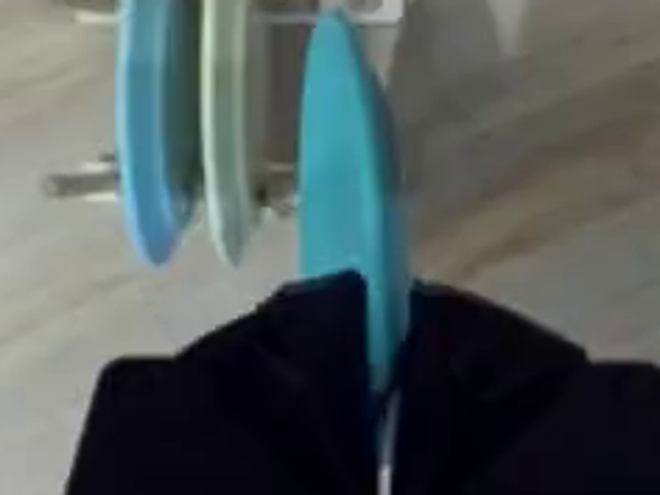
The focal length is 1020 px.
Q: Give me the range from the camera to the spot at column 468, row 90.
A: The depth is 38.9 cm.
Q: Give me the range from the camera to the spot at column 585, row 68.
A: The depth is 38.0 cm.
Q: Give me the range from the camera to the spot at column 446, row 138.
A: The depth is 39.3 cm.
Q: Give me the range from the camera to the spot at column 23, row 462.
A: The depth is 44.2 cm.
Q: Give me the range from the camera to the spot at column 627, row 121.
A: The depth is 38.0 cm.
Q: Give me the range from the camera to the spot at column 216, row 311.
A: The depth is 41.9 cm.
